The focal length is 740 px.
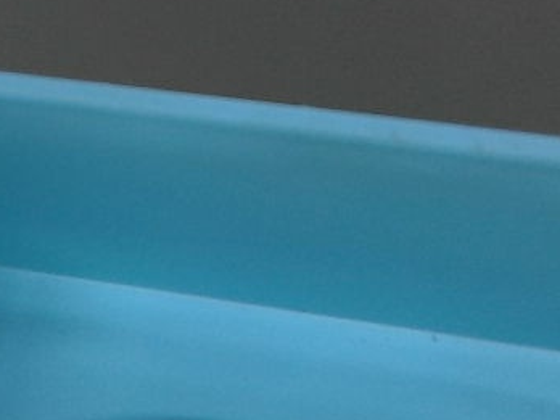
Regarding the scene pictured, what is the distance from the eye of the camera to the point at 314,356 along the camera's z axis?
0.703ft

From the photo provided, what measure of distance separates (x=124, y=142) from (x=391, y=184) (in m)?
0.052

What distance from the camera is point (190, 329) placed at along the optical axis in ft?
0.710

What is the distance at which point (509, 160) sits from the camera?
0.133 meters

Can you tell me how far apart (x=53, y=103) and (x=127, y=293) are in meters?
0.101

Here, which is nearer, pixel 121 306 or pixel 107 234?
pixel 107 234

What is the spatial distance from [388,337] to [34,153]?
116mm

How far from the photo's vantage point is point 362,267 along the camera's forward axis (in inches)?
7.39

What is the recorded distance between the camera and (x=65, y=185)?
166 millimetres

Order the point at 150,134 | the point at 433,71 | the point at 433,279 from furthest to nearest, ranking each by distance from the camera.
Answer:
the point at 433,71 > the point at 433,279 > the point at 150,134

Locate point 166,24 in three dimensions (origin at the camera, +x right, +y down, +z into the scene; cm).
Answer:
(-3.8, -6.1, 24.7)

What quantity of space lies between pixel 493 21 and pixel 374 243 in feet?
0.363

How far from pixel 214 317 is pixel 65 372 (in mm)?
47

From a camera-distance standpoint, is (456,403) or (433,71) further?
(433,71)

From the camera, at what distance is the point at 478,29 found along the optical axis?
247 millimetres

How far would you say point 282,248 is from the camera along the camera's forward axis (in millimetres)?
183

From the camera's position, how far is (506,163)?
13.4cm

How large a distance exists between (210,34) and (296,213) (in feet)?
0.343

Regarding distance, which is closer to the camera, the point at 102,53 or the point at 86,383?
the point at 86,383

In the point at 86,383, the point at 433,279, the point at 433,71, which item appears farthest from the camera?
the point at 433,71

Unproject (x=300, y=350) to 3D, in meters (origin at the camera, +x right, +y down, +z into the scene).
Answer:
(0.006, 0.041, 0.215)

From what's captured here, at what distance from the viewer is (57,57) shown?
0.244 m

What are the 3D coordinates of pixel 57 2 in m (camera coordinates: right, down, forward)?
(-0.075, -0.070, 0.250)
